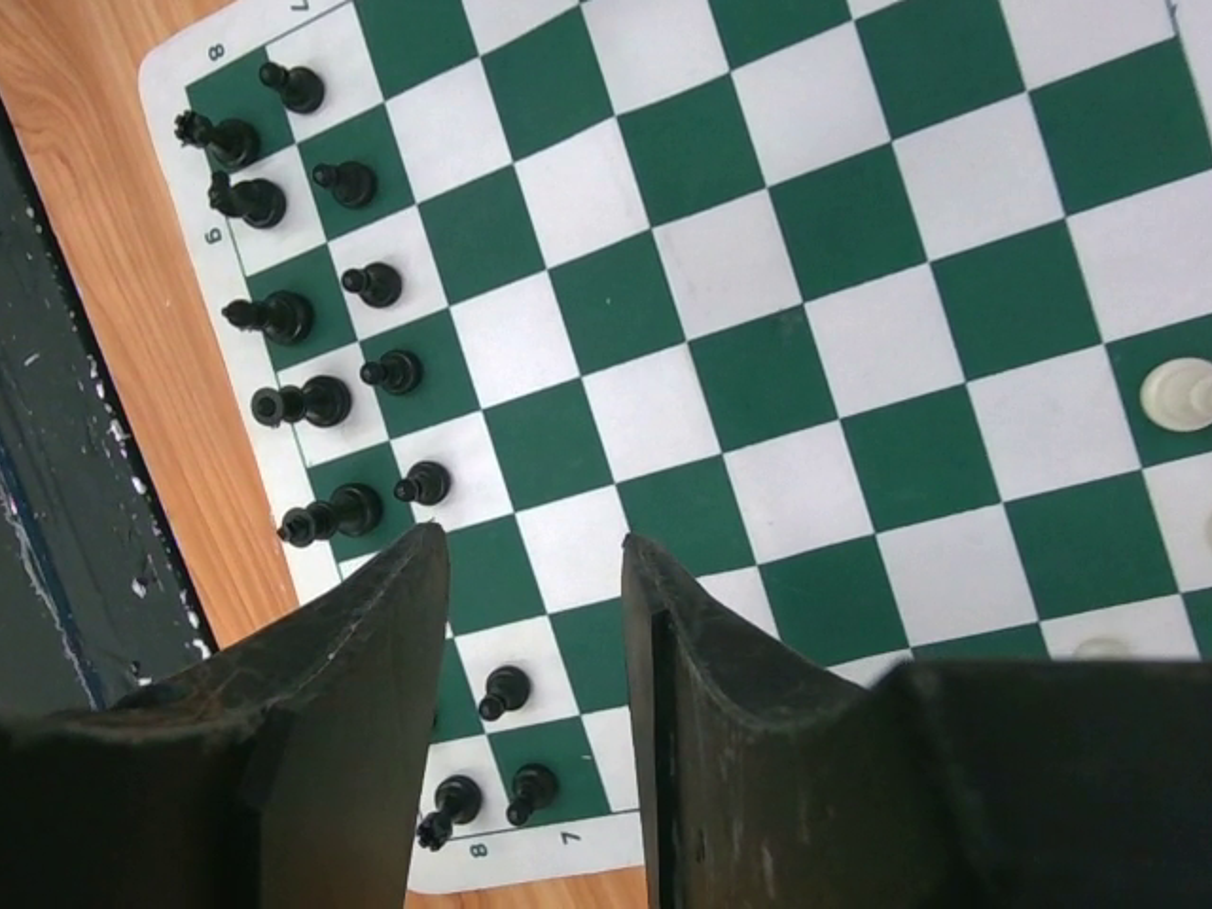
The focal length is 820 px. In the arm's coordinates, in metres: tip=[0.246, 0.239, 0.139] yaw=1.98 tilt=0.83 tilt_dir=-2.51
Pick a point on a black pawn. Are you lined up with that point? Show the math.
Black pawn: at (534, 786)
Where the gripper would land if it went straight down: (637, 476)
Offset right in the image: about -0.036 m
Offset up in the image: about -0.110 m
Image right, in the arm's axes = (cos(yaw), sin(yaw)) = (cos(1.98), sin(1.98)) = (-0.398, 0.917)
Image up, in the arm's axes = (-sin(yaw), cos(yaw)) = (-0.917, -0.398)
Move = offset right * image right + offset up * image up = -0.036 * (-0.398, 0.917) + (-0.110) * (-0.917, -0.398) = (0.115, 0.011) m
New position = tip + move = (0.246, 0.239) + (0.115, 0.011) = (0.361, 0.250) m
Distance to move = sqrt(0.115^2 + 0.011^2) = 0.116 m
Lined up (within 0.02 m)? 0.116 >= 0.02, so no
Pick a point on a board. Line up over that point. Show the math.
Board: at (809, 245)
Where the gripper would land if it went straight down: (637, 476)
Offset right in the image: about 0.053 m
Offset up in the image: about 0.072 m
Image right, in the arm's axes = (cos(yaw), sin(yaw)) = (cos(1.98), sin(1.98)) = (-0.398, 0.917)
Image up, in the arm's axes = (-sin(yaw), cos(yaw)) = (-0.917, -0.398)
Move = offset right * image right + offset up * image up = 0.053 * (-0.398, 0.917) + 0.072 * (-0.917, -0.398) = (-0.087, 0.020) m
New position = tip + move = (0.246, 0.239) + (-0.087, 0.020) = (0.159, 0.259) m
Distance to move = sqrt((-0.087)^2 + 0.020^2) = 0.089 m
Lined up before moving (within 0.02 m)? 0.089 >= 0.02, so no
